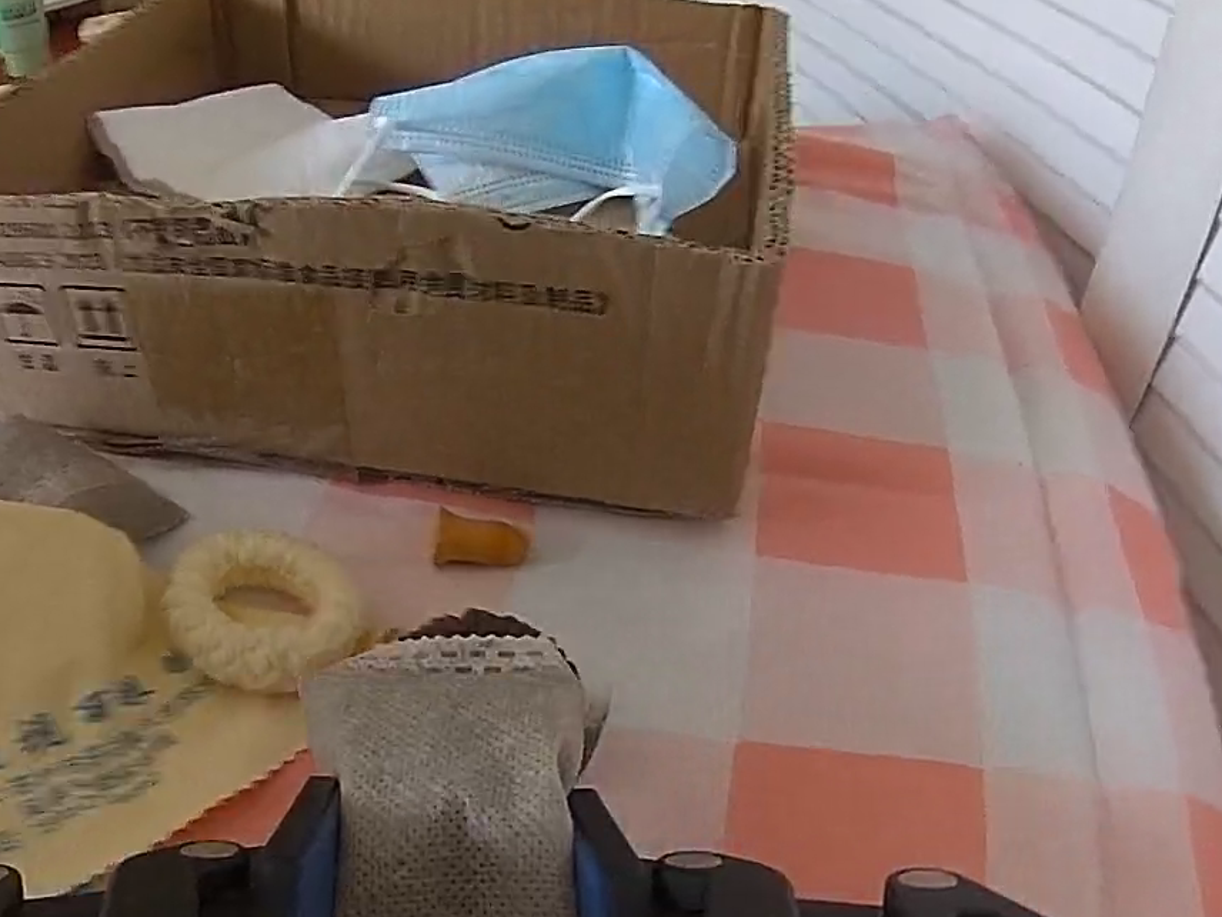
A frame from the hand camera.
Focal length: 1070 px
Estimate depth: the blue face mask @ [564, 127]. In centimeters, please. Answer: 34.3 centimeters
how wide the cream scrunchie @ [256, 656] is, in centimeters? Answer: 4.5 centimeters
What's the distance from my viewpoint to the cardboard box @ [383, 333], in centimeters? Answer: 24.2 centimeters
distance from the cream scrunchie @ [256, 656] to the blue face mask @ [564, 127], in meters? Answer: 0.222 meters
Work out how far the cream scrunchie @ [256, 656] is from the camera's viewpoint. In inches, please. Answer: 8.7 inches
